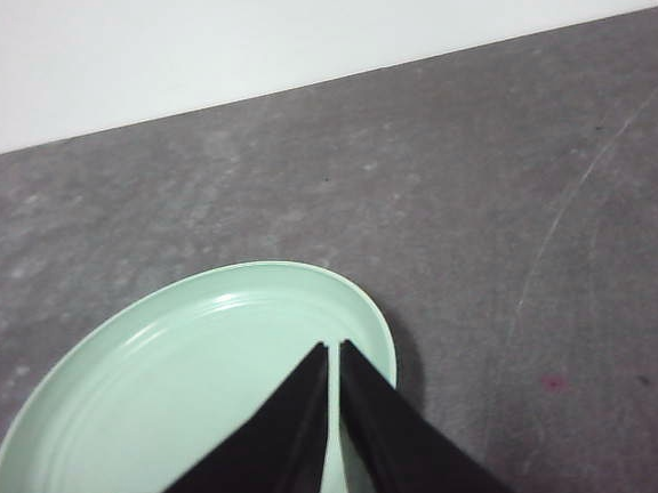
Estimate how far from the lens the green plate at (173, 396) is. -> 0.29 m.
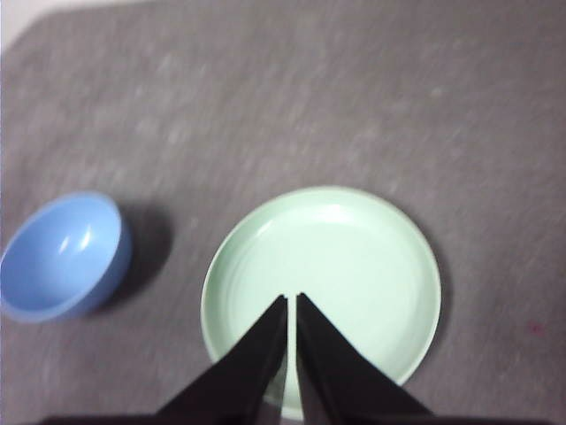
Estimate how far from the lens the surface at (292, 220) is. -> 0.39 m.
